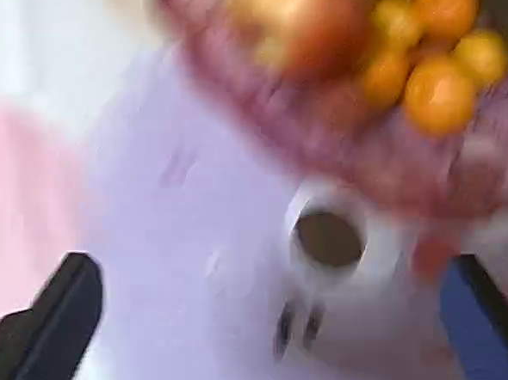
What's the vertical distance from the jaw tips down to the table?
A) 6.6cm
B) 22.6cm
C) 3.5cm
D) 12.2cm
D
